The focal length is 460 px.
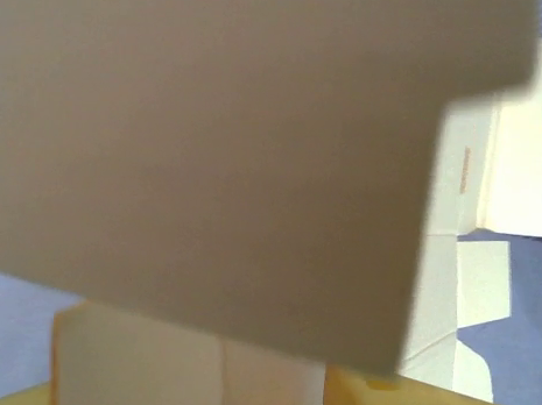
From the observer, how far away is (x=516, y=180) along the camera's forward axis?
0.756 ft

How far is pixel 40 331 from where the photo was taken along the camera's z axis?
0.471 metres

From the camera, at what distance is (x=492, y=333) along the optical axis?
0.479 meters

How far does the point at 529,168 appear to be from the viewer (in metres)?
0.229

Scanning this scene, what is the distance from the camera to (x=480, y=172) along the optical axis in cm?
22.5

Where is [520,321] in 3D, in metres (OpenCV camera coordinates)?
(0.258, 0.124, 0.496)

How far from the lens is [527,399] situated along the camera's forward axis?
0.400 m

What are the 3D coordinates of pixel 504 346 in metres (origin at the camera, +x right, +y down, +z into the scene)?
(0.225, 0.140, 0.461)

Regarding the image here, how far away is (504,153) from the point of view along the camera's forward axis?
0.227 metres

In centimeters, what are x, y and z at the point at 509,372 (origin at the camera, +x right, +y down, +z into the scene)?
(21.4, 15.4, 42.8)

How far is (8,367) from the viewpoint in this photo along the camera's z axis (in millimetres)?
420

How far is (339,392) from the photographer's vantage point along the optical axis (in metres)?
0.081
